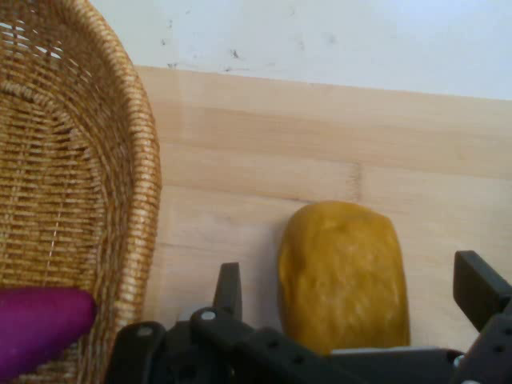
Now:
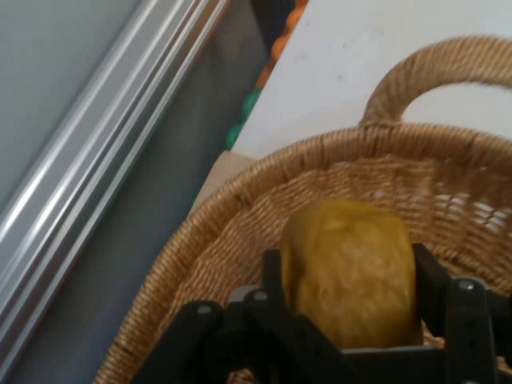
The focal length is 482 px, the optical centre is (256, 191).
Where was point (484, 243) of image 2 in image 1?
[11, 62]
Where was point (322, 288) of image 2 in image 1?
moved
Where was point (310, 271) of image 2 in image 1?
moved
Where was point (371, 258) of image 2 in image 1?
moved
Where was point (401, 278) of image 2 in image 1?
moved
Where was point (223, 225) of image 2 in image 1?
out of view
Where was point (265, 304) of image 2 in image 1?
on the gripper
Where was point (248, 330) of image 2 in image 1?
on the gripper
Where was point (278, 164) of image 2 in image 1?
out of view
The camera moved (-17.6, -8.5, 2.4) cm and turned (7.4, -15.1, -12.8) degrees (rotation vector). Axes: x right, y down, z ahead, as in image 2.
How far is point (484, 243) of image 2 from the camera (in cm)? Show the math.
Same point in image 1: (11, 62)
Lens distortion: small
Corrected for the turn = (11, 62) rotated by (-7.4, 15.1, 12.8) degrees = (182, 103)
Parallax in x = 182 - 484 = -302 px
Pixels from centre = 182 - 256 = -74 px
Depth = (focal length * move right - pixels from centre * move ahead) / parallax = (482 * (-17.6) - (-74) * 2.4) / (-302) = (-8483.2 - (-177.6)) / (-302) = -8305.6 / (-302) = 27.5 cm
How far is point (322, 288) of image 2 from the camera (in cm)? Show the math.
Same point in image 1: it moved, so can't triangulate
Depth: about 15.3 cm
